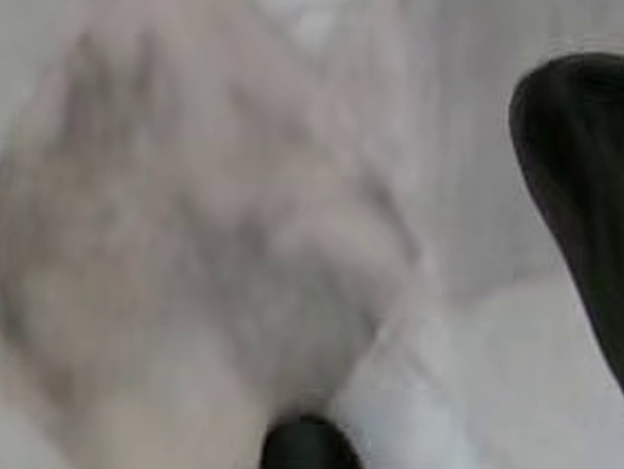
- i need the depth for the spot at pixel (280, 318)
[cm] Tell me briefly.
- I'd say 62.0 centimeters.
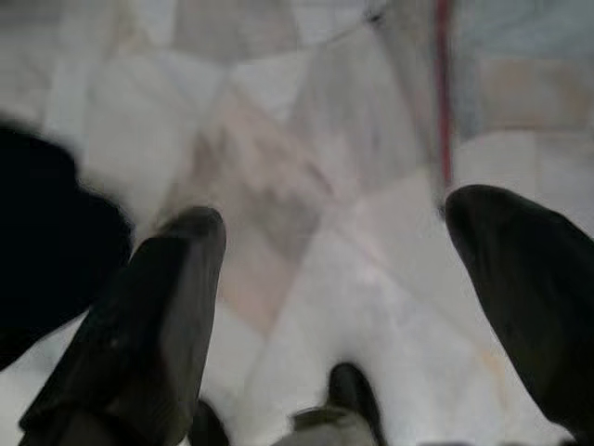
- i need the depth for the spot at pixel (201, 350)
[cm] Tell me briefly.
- I'd say 7.6 centimeters.
